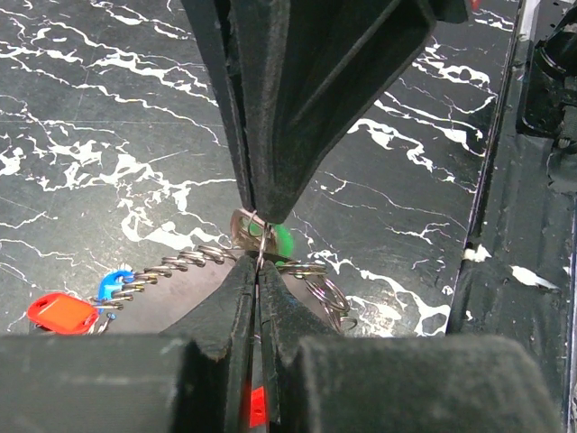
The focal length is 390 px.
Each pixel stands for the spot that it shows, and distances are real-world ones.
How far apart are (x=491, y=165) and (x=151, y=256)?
0.262 m

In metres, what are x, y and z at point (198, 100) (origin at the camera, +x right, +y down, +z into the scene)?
(-0.074, -0.095, 0.315)

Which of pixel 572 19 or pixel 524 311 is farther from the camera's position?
pixel 572 19

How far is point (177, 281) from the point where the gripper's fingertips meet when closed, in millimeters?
35

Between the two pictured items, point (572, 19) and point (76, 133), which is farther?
point (572, 19)

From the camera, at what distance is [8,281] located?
0.225m

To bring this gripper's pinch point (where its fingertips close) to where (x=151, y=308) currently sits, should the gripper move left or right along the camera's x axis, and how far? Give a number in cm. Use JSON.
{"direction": "left", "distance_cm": 4.6}

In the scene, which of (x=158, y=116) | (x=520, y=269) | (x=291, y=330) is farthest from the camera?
(x=158, y=116)

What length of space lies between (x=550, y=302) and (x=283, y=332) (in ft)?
0.815

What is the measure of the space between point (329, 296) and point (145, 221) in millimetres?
156

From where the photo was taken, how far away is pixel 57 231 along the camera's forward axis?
0.246 metres

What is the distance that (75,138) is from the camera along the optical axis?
0.933 feet

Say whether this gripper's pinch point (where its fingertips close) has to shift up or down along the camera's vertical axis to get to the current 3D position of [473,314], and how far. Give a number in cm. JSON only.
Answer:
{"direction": "down", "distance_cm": 4.2}

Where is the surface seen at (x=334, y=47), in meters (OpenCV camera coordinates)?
(0.012, -0.046, 0.108)

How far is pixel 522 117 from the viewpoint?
0.334 metres

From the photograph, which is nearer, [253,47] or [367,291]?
[253,47]

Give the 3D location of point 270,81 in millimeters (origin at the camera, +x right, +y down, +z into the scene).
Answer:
(-5, -33, 95)

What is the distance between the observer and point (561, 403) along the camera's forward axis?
8.91 inches

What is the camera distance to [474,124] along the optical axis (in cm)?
33.0

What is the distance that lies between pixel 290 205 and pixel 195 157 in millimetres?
171

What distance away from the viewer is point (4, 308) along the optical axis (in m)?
0.218

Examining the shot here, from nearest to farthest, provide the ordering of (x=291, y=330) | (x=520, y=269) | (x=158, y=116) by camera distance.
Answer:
(x=291, y=330), (x=520, y=269), (x=158, y=116)

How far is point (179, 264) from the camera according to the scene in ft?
0.510

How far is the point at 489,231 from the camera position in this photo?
0.925 ft

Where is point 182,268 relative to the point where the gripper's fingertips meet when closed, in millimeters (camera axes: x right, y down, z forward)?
(-31, 2, 7)

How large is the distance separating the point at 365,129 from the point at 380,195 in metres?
0.062

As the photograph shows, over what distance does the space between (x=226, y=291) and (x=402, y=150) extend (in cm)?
24.0
